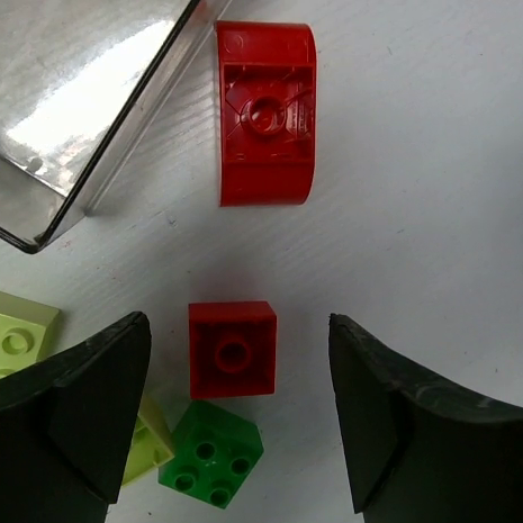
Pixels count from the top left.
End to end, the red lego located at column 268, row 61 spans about 2.3 inches.
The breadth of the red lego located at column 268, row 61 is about 1.2 inches.
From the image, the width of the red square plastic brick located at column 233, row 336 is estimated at 1.3 inches.
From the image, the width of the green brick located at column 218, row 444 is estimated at 1.3 inches.
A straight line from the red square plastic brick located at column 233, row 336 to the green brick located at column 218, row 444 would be 1.8 inches long.
